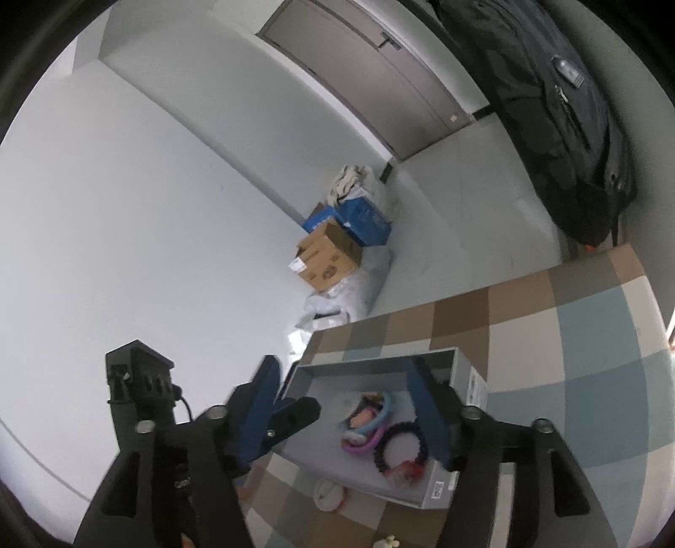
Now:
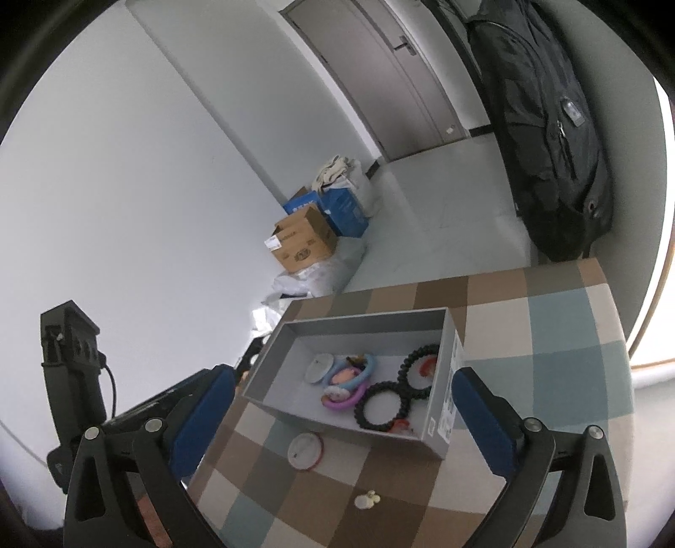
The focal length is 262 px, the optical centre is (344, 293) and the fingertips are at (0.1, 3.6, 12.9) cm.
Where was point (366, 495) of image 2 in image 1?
[384, 540]
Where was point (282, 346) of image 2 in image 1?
[298, 390]
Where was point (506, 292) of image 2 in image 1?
[531, 304]
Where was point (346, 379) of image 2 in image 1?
[364, 421]
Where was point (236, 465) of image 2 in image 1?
[270, 503]
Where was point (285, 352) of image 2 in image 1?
[302, 395]
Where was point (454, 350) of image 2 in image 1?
[471, 389]
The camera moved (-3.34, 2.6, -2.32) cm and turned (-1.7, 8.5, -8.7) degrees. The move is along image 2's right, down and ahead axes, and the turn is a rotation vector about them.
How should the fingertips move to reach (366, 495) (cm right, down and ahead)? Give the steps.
In image 1: (384, 540)
Lens distortion: too large to triangulate
Depth by eye ≈ 15.4 cm
Right of the camera ≈ 1.7 cm
Down from the camera ≈ 15.3 cm
From the fingertips = (right, down, depth) − fingertips = (1.7, 15.3, 15.4) − (0.1, 3.6, 12.9) = (1.6, 11.7, 2.5) cm
Would closing now pinch that exact spot? no
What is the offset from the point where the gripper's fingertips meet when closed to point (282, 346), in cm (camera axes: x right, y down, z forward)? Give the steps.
In image 1: (298, 390)
Lens distortion: small
With the camera's turn undone = (298, 390) rotated by (1.7, -8.5, 8.7) degrees = (243, 374)
Disparity in x = 243 − 282 = -39 px
Pixels from centre = 243 − 344 = -101 px
Depth = (focal length × move right − pixels from centre × move ahead) ÷ disparity = (262 × (-3.34) − (-101) × (-2.32)) ÷ (-39) = (-875.08 − 234.32) ÷ (-39) = -1109.4 ÷ (-39) = 28.4 cm
Right of the camera ≈ -7.1 cm
Down from the camera ≈ 6.0 cm
From the fingertips = (right, down, depth) − fingertips = (-7.1, 6.0, 28.4) − (0.1, 3.6, 12.9) = (-7.2, 2.4, 15.5) cm
Would closing now pinch that exact spot? no
